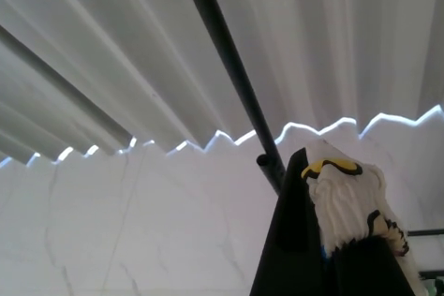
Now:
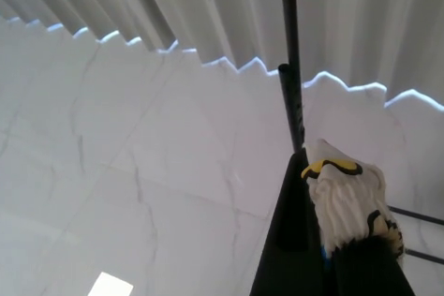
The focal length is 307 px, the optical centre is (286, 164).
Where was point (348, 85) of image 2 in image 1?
[318, 129]
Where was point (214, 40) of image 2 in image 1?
[171, 128]
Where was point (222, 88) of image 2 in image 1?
[195, 169]
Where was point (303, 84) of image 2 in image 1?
[276, 141]
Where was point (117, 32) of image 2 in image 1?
[70, 148]
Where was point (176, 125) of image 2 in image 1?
[159, 223]
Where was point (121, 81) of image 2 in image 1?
[89, 196]
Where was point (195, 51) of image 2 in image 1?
[153, 142]
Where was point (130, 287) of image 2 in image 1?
out of view
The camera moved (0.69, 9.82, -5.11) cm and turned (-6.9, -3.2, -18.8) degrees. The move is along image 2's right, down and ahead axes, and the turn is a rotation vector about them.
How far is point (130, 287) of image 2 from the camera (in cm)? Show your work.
Match in image 1: out of view, so can't triangulate
Estimated depth ~ 106.5 cm
